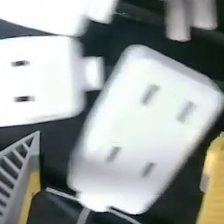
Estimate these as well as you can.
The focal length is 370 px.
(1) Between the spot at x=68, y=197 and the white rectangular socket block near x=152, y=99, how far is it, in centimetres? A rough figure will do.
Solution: 6
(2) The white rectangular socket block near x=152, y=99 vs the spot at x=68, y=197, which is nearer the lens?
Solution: white rectangular socket block near x=152, y=99
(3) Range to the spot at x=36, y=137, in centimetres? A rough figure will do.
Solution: 12
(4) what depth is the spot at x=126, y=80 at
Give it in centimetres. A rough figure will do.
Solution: 11
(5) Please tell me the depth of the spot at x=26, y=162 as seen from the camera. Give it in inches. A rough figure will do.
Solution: 4
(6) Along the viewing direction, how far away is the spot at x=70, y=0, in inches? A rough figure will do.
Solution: 5
